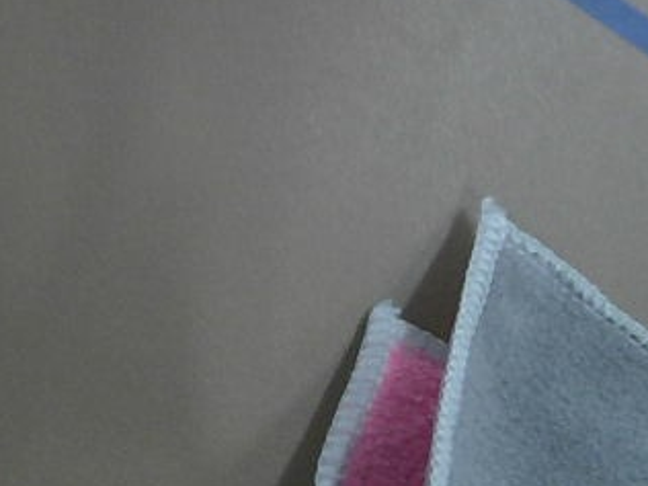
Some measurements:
**Find the depth of the spot at pixel [138, 310].**
7.3 inches

**Say which is more distant from the camera: the spot at pixel [372, 345] or the spot at pixel [624, 64].**
the spot at pixel [624, 64]

**What's the depth to the spot at pixel [183, 448]?**
7.3 inches

**the depth at the spot at pixel [224, 427]?**
7.5 inches

**how far the spot at pixel [138, 310] from the spot at pixel [372, 345]**
2.0 inches

**How far into the scene is the spot at pixel [150, 134], counting from the camera?**
7.5 inches

**How far from the camera would you say the spot at pixel [212, 310] is?**
7.6 inches

